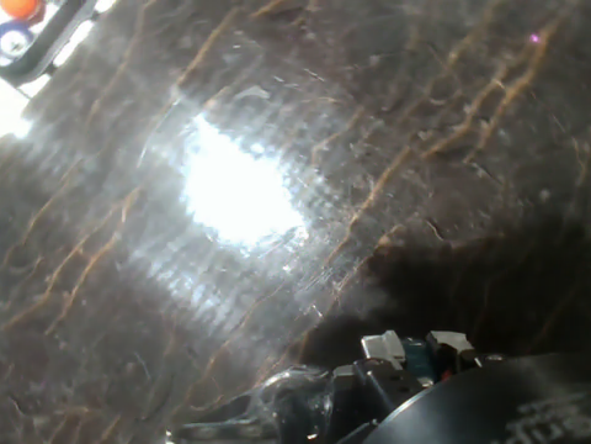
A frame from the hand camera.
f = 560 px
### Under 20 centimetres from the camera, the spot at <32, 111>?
No.

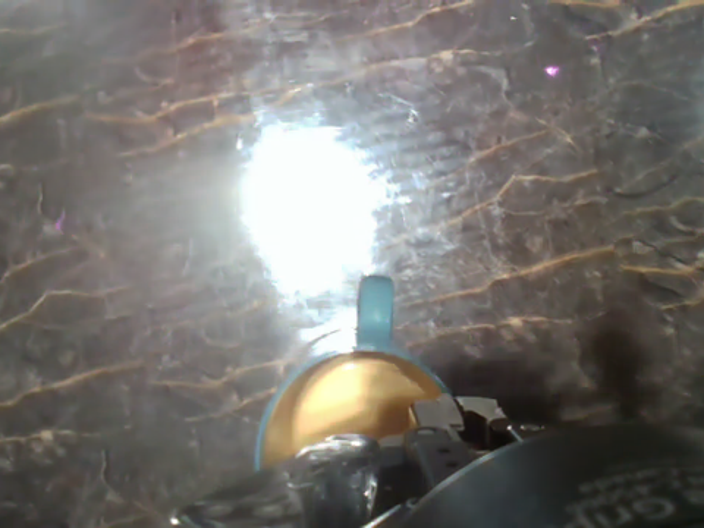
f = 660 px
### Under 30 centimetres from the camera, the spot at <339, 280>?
No.

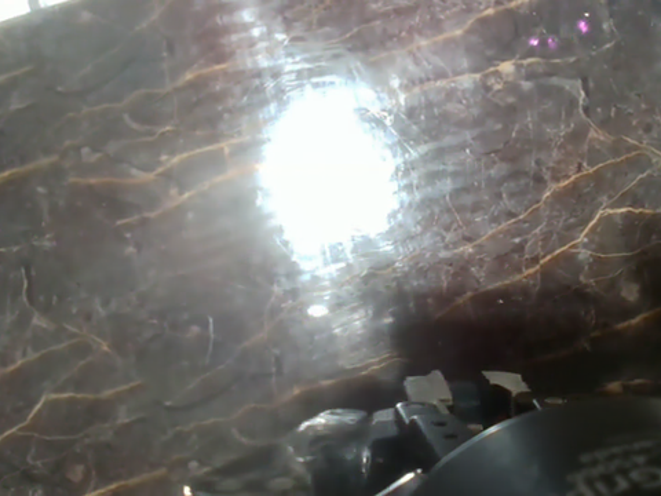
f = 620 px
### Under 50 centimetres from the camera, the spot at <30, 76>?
Yes.

